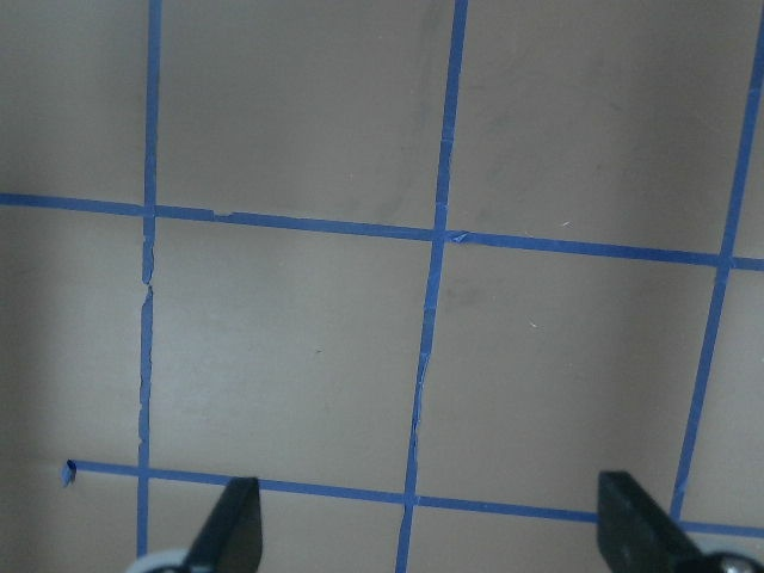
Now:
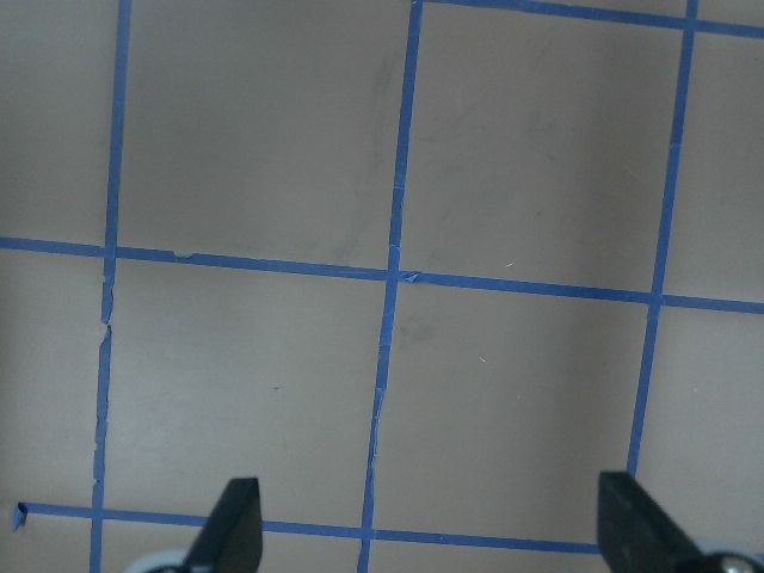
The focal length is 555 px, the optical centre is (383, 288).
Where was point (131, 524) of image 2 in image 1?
[176, 483]
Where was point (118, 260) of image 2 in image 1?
[158, 219]
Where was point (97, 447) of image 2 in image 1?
[141, 407]
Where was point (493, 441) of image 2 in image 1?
[543, 409]
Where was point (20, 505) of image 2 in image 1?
[70, 462]
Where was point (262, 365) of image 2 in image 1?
[303, 328]
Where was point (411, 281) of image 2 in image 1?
[458, 241]
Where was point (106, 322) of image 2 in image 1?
[147, 283]
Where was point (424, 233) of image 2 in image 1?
[473, 190]
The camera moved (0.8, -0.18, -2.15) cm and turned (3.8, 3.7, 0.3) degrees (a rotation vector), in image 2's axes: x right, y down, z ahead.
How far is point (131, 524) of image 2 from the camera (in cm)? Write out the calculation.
In image 1: (176, 483)
Lens distortion: small
With the camera's turn undone = (176, 483) rotated by (-3.8, -3.7, -0.3) degrees = (129, 533)
Disparity in y = 533 - 524 = 9 px, too small to triangulate
Estimated depth ≈ 50.2 cm
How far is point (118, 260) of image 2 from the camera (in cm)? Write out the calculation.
In image 1: (158, 219)
Lens distortion: small
With the camera's turn undone = (158, 219) rotated by (-3.8, -3.7, -0.3) degrees = (116, 256)
Disparity in y = 256 - 260 = -4 px, too small to triangulate
Estimated depth ≈ 48.0 cm
